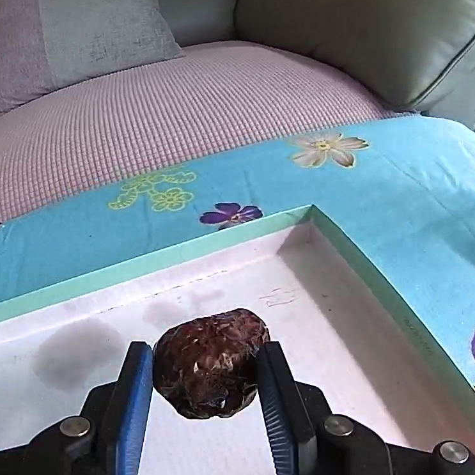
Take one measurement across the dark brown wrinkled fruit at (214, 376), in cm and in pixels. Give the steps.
True span ≈ 3.3 cm
Edges: (201, 318), (224, 417)
Span in the image = √((224 − 201)² + (417 − 318)²) = 102 px
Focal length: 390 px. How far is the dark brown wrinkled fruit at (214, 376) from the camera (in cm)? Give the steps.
Depth = focal length × true span ÷ span in the image = 390 × 3.3 ÷ 102 = 12.6 cm
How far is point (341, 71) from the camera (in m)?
0.52
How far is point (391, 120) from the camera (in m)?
0.40
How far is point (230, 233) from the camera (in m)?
0.25
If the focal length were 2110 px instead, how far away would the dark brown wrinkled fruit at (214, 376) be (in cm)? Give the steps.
Depth = focal length × true span ÷ span in the image = 2110 × 3.3 ÷ 102 = 68.3 cm
